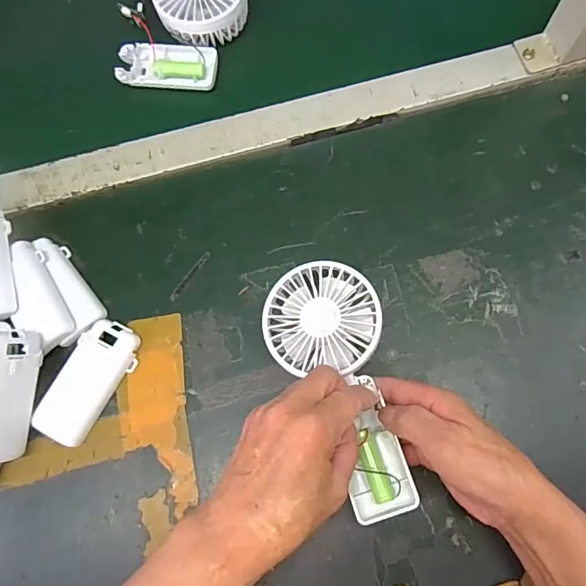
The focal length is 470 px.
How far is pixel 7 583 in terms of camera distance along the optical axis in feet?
1.173

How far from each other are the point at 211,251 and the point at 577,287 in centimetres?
31.5

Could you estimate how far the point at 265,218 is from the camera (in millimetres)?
422

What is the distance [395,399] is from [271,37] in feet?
1.845

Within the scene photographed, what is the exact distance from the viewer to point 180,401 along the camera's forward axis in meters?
0.381

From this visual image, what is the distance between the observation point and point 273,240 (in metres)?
0.415

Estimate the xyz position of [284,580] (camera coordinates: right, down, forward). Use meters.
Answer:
(-0.004, 0.201, 0.339)

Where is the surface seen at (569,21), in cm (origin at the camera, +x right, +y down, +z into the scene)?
(25.4, -24.9, 39.7)

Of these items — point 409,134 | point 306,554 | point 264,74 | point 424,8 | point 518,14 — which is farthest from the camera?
point 264,74

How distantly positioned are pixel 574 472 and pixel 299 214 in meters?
0.300

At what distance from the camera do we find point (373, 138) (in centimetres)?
43.1

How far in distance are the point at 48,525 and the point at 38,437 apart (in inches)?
2.49

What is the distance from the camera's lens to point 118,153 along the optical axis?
1.444 feet

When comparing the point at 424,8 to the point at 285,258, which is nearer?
the point at 285,258

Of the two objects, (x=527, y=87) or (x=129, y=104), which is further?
(x=129, y=104)

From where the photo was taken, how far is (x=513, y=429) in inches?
13.90

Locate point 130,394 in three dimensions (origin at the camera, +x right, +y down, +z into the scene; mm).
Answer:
(-127, 79, 386)

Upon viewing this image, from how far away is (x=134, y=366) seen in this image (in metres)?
0.392

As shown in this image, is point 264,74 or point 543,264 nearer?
point 543,264

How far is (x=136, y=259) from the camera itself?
1.380 feet

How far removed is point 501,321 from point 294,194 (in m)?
0.211

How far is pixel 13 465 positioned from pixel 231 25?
42.6 cm

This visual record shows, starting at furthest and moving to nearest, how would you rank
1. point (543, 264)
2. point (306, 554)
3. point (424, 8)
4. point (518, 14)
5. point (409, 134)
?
point (424, 8) > point (518, 14) > point (409, 134) > point (543, 264) > point (306, 554)
